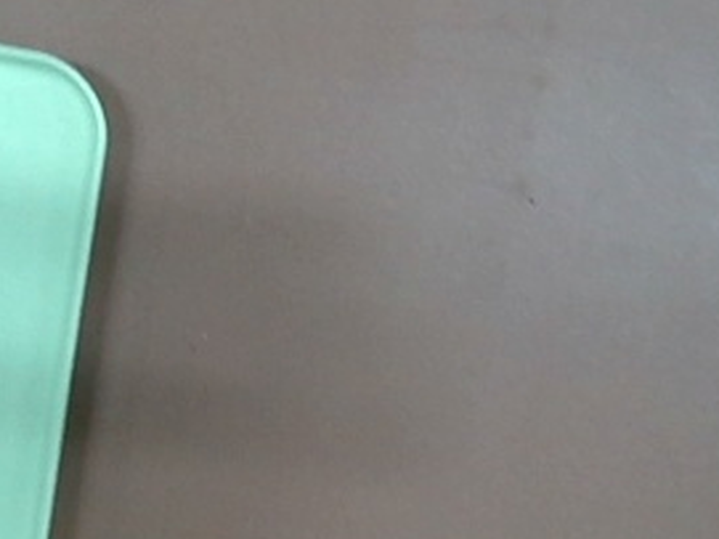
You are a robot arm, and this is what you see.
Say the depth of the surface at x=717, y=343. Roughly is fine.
18 in or so.
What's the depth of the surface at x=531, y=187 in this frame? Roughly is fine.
Maybe 18 in.
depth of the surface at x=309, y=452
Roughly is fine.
About 18 in from the camera.
